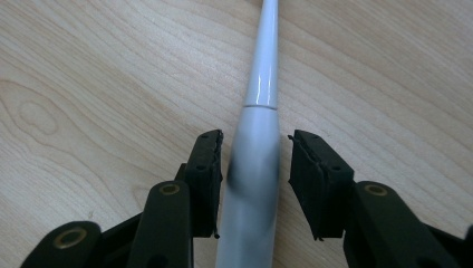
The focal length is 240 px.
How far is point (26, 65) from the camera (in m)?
0.132
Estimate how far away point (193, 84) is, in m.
0.126
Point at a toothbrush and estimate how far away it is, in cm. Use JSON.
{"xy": [250, 198], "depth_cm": 9.0}
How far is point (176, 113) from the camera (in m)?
0.126
